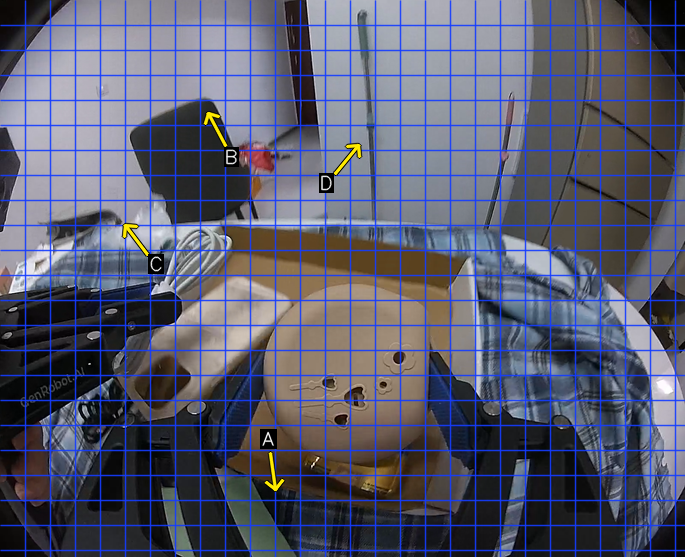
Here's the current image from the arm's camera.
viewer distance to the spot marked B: 672 mm.
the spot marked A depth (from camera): 127 mm.
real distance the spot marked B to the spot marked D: 679 mm.
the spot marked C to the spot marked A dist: 365 mm.
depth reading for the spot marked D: 1092 mm.
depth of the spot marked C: 268 mm.
